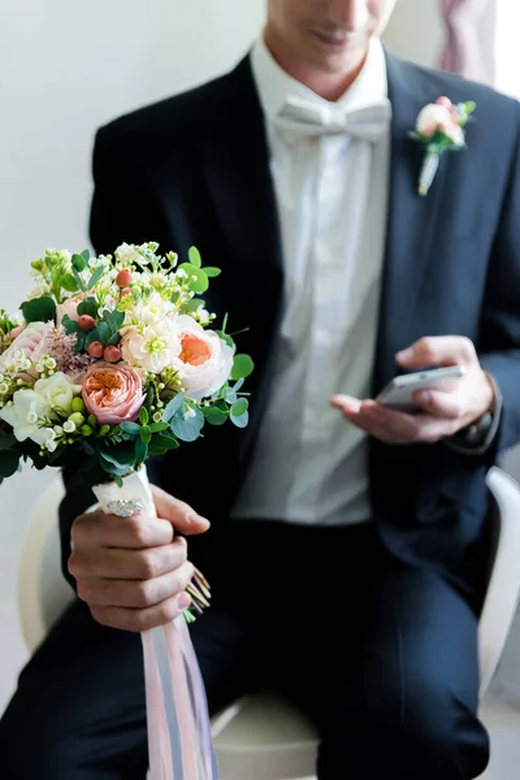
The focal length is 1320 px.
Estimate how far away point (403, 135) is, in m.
1.298
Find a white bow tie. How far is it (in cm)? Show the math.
Pixel: (334, 118)
Edges: (277, 116), (389, 122)
Span in the image = √((389 - 277)² + (122 - 116)²) = 112 px
Physical span ≈ 11.0 cm
Depth = focal length × physical span / span in the image = 1320 × 11.0 / 112 = 129.6 cm
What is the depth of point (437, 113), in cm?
126.9
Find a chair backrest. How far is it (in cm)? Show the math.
Pixel: (42, 570)
Edges: (31, 651), (55, 479)
Span in the image = √((55 - 31)² + (651 - 479)²) = 174 px
Physical span ≈ 16.9 cm
Depth = focal length × physical span / span in the image = 1320 × 16.9 / 174 = 128.2 cm
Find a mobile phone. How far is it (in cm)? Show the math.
Pixel: (417, 382)
Edges: (378, 402), (464, 369)
Span in the image = √((464 - 378)² + (402 - 369)²) = 92 px
Physical span ≈ 8.2 cm
Depth = focal length × physical span / span in the image = 1320 × 8.2 / 92 = 117.7 cm
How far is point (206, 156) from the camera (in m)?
1.305
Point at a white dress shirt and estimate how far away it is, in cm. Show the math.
Pixel: (323, 308)
Edges: (311, 523), (377, 39)
Span in the image = √((377 - 311)² + (523 - 39)²) = 488 px
Physical span ≈ 48.8 cm
Depth = focal length × physical span / span in the image = 1320 × 48.8 / 488 = 132.0 cm
